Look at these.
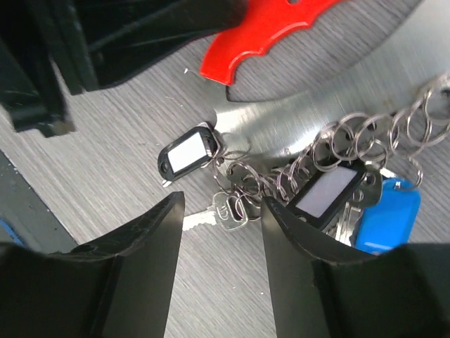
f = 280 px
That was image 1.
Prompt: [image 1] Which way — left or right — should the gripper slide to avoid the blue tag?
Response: Left.

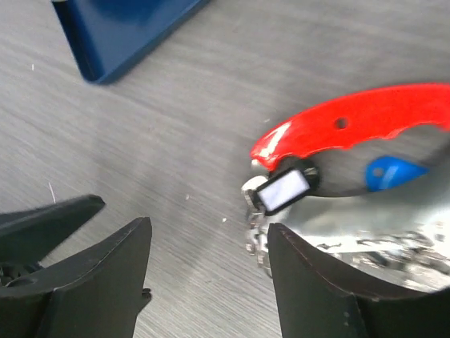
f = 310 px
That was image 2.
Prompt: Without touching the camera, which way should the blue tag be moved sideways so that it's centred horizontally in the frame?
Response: Left.

